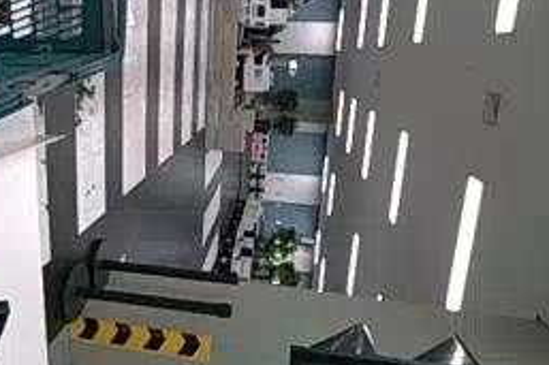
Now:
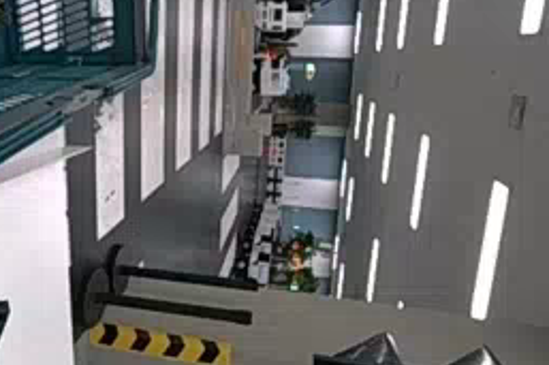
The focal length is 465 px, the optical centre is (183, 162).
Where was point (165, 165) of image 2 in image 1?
[147, 159]
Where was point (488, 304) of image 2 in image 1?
[462, 295]
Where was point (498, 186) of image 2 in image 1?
[473, 182]
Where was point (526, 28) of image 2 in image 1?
[501, 28]
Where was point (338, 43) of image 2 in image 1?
[321, 40]
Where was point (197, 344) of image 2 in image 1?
[178, 338]
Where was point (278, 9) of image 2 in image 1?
[261, 5]
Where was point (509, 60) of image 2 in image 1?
[485, 59]
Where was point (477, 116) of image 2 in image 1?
[454, 113]
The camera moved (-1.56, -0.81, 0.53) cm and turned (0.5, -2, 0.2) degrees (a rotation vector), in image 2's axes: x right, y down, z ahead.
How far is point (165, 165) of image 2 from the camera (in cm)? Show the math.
Match in image 1: (147, 159)
Lens distortion: small
With the camera's turn undone = (147, 159) rotated by (-0.5, 2, -0.2) degrees = (163, 163)
Shift in x = 163 - 165 = -2 px, too small to triangulate
Depth ~ 384.0 cm
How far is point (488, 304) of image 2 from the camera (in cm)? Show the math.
Match in image 1: (462, 295)
Lens distortion: small
With the camera's turn undone = (462, 295) rotated by (-0.5, 2, -0.2) degrees = (486, 301)
Shift in y = 301 - 304 = -3 px, too small to triangulate
Depth ~ 373.5 cm
